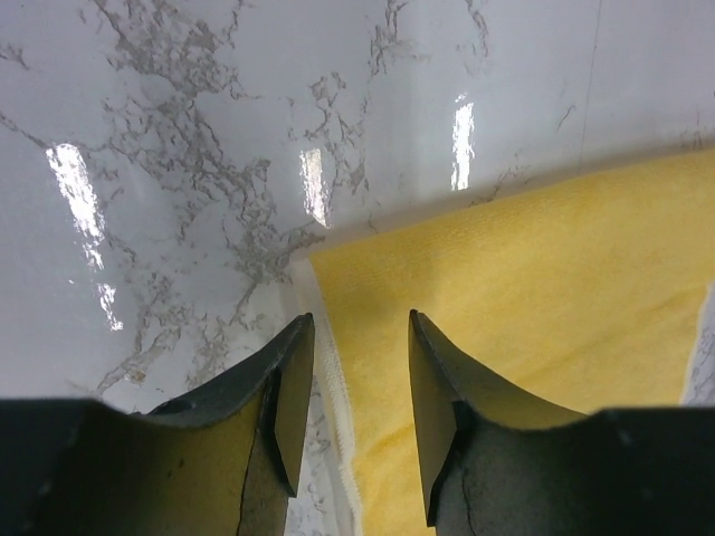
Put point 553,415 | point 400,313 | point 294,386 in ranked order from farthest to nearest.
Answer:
1. point 400,313
2. point 294,386
3. point 553,415

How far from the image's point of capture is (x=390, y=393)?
0.188m

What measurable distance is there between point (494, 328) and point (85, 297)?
0.544ft

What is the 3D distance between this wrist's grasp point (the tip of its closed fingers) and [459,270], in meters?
0.051

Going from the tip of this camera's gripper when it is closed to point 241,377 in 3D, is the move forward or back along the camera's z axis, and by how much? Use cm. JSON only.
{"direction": "back", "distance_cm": 5.8}

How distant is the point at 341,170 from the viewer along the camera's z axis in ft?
0.523

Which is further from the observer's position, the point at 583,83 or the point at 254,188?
the point at 583,83

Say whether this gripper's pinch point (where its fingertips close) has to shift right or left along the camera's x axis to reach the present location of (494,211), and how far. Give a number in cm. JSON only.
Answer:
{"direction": "right", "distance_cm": 5.5}

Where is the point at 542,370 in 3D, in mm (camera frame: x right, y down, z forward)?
(96, 54, 234)

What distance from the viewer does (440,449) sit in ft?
0.286

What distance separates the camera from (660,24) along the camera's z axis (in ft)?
0.629

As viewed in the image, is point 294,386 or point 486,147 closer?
point 294,386

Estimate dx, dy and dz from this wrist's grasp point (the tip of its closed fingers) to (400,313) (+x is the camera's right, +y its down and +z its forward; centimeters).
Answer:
(1.6, -0.2, 2.3)

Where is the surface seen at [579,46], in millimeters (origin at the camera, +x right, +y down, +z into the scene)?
(89, -93, 179)

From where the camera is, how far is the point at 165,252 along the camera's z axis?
0.146 meters

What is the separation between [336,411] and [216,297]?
66mm

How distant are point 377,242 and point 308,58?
67mm

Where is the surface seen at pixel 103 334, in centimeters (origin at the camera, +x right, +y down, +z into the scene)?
(-8.8, 2.2, 14.7)

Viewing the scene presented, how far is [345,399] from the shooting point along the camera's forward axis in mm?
175

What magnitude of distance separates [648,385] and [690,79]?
0.183 meters

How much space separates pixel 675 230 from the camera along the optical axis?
22.3 cm

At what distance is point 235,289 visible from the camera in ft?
0.525

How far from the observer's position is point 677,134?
0.221 metres

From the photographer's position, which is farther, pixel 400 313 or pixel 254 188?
pixel 400 313

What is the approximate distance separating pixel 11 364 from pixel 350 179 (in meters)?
0.128

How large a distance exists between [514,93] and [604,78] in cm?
4.9

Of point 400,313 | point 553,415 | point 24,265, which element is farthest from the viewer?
point 400,313
